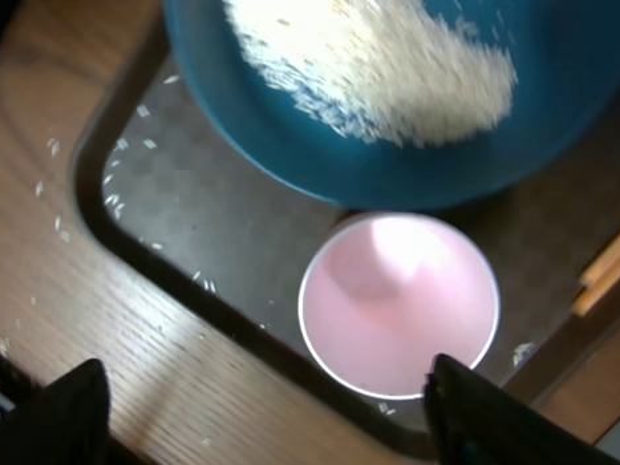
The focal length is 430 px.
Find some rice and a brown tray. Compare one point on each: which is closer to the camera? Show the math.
Rice: pixel (384, 67), depth: about 22.4 cm
Brown tray: pixel (225, 227), depth: about 25.4 cm
Comparison: 22.4 < 25.4
Closer to the camera: rice
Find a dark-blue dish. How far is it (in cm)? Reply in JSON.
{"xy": [596, 67], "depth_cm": 18.3}
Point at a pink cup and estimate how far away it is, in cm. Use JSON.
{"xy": [400, 306], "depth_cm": 24.6}
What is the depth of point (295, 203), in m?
0.247
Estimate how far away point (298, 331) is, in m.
0.261
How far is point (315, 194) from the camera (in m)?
0.196
